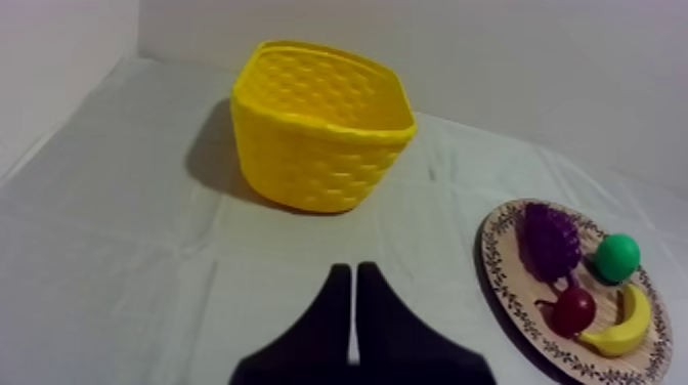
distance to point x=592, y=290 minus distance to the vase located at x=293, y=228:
Not in frame.
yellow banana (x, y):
x=634, y=329
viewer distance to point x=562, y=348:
13 inches.
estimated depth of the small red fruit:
14 inches.
